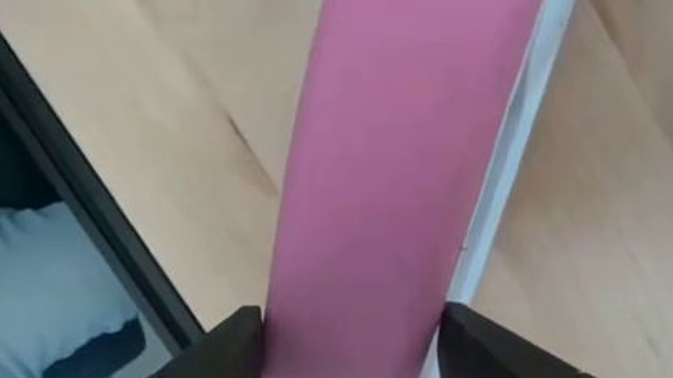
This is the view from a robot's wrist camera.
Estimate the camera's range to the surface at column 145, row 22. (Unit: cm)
About 16.4 centimetres
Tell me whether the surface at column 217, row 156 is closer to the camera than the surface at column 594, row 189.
No
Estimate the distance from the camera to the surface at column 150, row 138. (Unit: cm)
About 17.6 centimetres
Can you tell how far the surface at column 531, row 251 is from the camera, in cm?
About 15.3 centimetres
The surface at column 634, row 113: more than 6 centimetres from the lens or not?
Yes
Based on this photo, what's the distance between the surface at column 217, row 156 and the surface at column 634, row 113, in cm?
About 11.6 centimetres
